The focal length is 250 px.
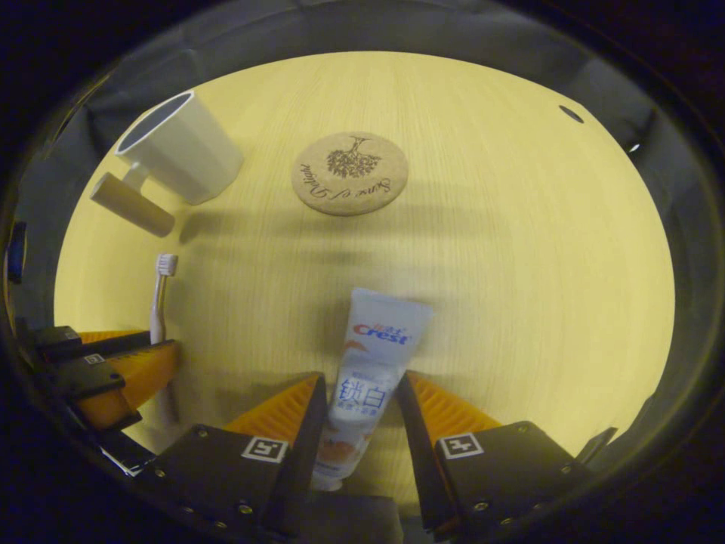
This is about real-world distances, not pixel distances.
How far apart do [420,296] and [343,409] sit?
93 mm

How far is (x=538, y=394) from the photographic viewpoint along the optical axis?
129 millimetres

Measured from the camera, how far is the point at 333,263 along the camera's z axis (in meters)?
0.162

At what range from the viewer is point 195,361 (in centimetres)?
15.0

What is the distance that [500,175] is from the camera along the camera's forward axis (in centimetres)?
17.3

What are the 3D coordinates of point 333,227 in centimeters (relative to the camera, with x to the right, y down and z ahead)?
(-2.1, -3.6, 16.9)

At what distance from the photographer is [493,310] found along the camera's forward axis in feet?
0.486

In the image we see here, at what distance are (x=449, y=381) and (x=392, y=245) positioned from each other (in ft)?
0.367

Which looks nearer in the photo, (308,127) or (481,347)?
(481,347)

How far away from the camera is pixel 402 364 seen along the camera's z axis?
0.394ft

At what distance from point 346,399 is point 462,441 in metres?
0.073

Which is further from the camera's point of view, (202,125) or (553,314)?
(553,314)

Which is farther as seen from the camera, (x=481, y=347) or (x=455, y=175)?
(x=455, y=175)

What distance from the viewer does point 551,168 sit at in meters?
0.174

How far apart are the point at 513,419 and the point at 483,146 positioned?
27.1cm

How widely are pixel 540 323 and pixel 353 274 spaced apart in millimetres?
146

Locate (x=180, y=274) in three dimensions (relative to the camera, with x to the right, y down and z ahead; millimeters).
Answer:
(-157, 1, 167)

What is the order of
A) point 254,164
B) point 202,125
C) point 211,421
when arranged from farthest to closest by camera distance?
point 254,164 > point 211,421 > point 202,125

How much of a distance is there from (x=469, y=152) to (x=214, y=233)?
23.7cm

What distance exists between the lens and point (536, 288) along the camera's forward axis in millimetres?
149

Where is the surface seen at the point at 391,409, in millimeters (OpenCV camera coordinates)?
(20, 103, 137)

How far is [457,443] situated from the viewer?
0.061 metres

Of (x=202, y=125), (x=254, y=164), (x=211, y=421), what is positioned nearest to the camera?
(x=202, y=125)
